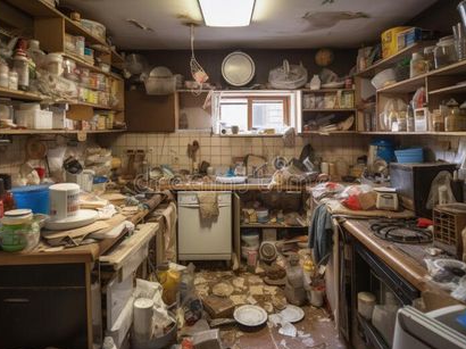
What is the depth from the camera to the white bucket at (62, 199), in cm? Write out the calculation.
Edge pixels: (64, 182), (64, 218)
Actual size across the view ≈ 16.8 cm
Apparent size = 218 - 182 = 36 px
Focal length ≈ 340 px
Distance from the camera = focal length × actual size / apparent size = 340 × 16.8 / 36 = 158.7 cm
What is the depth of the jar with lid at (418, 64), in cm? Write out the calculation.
Edge pixels: (416, 51), (416, 76)
Actual size across the view ≈ 16.4 cm
Apparent size = 76 - 51 = 25 px
Distance from the camera = focal length × actual size / apparent size = 340 × 16.4 / 25 = 223.0 cm
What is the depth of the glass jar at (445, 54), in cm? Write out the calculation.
Edge pixels: (445, 36), (444, 66)
Actual size across the view ≈ 17.4 cm
Apparent size = √((445 - 444)² + (66 - 36)²) = 30 px
Distance from the camera = focal length × actual size / apparent size = 340 × 17.4 / 30 = 197.2 cm
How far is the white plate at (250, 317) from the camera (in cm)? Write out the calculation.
Edge pixels: (233, 315), (268, 315)
Actual size across the view ≈ 26.6 cm
Apparent size = 268 - 233 = 35 px
Distance from the camera = focal length × actual size / apparent size = 340 × 26.6 / 35 = 258.4 cm
